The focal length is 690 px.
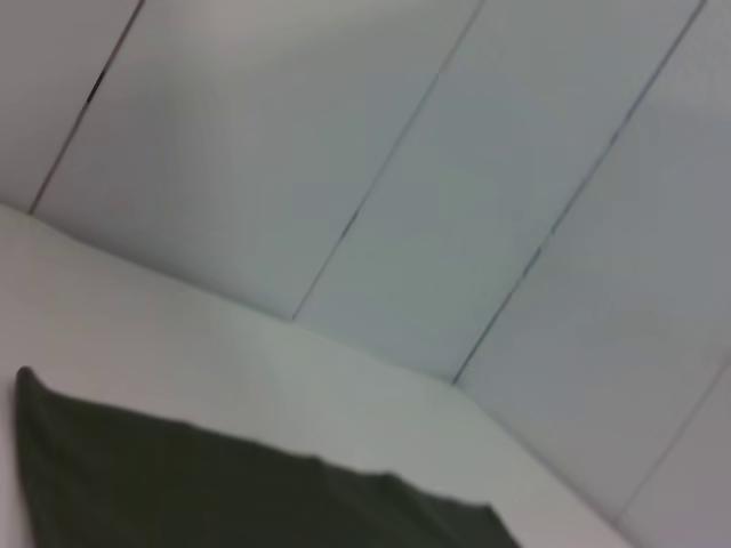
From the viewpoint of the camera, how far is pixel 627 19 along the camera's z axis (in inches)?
44.01

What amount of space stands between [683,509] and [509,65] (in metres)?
0.674

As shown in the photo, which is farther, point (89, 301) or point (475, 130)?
point (475, 130)

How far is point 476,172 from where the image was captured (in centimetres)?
110.8

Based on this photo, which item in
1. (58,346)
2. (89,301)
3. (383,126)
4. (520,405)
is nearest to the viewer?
(58,346)

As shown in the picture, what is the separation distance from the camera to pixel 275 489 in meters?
0.554

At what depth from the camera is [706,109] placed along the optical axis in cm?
111.5

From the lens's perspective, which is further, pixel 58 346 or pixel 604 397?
pixel 604 397

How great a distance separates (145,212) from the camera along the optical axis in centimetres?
90.9

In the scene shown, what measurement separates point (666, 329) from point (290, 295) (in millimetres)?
561

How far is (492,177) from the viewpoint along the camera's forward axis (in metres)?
1.127

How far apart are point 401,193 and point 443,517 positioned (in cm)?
53.2

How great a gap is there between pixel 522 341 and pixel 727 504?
0.408 m

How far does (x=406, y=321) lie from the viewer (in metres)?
1.174

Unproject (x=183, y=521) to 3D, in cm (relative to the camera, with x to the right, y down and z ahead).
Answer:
(-11.2, 15.7, 45.1)

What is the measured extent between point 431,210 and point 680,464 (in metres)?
0.506

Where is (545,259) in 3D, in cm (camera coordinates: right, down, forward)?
(33.2, -3.3, 123.6)

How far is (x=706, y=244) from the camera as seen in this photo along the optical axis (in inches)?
41.01

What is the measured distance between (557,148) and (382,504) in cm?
74.5

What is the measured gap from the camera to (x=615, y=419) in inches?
41.54

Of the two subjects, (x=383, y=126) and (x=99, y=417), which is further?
(x=383, y=126)

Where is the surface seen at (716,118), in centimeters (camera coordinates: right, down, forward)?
(56.0, -25.1, 109.8)

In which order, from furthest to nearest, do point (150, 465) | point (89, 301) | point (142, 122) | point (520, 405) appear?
point (520, 405) > point (142, 122) > point (89, 301) > point (150, 465)
